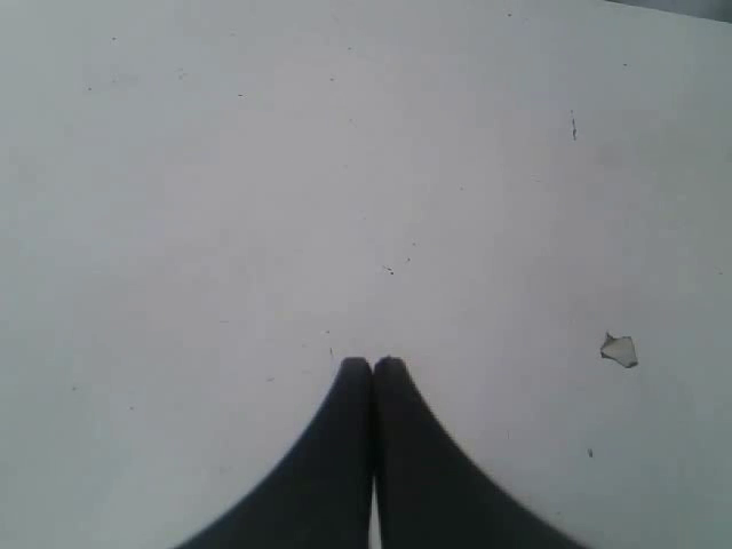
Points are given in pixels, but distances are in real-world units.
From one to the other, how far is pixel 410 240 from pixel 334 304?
0.070 m

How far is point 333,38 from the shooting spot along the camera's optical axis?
503 mm

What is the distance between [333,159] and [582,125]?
0.207 meters

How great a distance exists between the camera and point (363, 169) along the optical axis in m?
0.397

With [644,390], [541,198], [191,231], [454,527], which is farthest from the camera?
[541,198]

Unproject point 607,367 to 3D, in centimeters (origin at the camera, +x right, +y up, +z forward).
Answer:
(13.3, -6.5, 31.1)

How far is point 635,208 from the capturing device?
0.397 m

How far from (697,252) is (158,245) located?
13.55 inches

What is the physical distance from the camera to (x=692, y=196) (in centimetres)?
41.2

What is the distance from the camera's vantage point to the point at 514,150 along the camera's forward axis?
426 mm

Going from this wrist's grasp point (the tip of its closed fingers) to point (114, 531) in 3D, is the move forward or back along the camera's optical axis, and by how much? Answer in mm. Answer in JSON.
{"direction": "forward", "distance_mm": 117}

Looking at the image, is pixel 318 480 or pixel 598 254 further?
pixel 598 254

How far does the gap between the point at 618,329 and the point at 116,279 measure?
0.288 metres

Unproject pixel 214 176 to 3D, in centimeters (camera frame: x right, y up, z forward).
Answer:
(-10.0, 4.9, 37.8)

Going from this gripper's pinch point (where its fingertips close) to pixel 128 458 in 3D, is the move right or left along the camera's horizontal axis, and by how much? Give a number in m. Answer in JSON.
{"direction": "left", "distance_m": 0.108}

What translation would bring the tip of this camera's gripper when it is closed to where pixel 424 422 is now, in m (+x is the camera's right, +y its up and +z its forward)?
(0.008, 0.005, -0.031)

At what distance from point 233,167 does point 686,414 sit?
12.07 inches

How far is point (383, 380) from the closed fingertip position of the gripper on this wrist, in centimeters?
1.7

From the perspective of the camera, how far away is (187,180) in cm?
37.3

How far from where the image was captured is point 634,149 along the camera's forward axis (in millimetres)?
441

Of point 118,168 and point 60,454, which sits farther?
point 118,168

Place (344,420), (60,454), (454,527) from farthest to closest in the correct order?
1. (60,454)
2. (344,420)
3. (454,527)

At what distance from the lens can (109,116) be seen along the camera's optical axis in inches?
15.96

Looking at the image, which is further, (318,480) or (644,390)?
(644,390)

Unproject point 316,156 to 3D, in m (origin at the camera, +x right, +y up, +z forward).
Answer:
(-0.034, 0.066, 0.401)

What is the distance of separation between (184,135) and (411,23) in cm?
25.4

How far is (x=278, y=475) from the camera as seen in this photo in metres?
0.075
